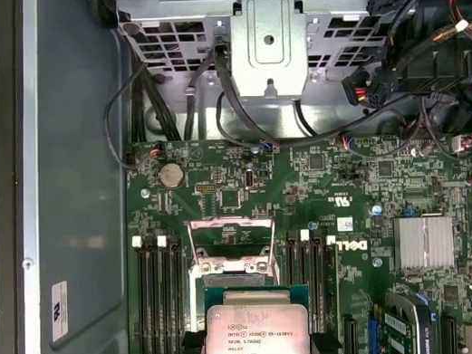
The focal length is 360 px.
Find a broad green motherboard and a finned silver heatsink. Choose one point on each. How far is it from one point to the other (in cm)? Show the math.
Broad green motherboard: pixel (382, 233), depth ≈ 30.1 cm
Finned silver heatsink: pixel (424, 239), depth ≈ 29.2 cm
Difference in the image plane ≈ 3.1 cm
Depth difference = 30.1 − 29.2 = 0.9 cm
Straight-line distance = √(difference in the image plane² + depth difference²) = √(3.1² + 0.9²) = 3.2 cm
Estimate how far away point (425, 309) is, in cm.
23.5
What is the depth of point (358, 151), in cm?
30.4
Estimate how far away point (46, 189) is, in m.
0.177
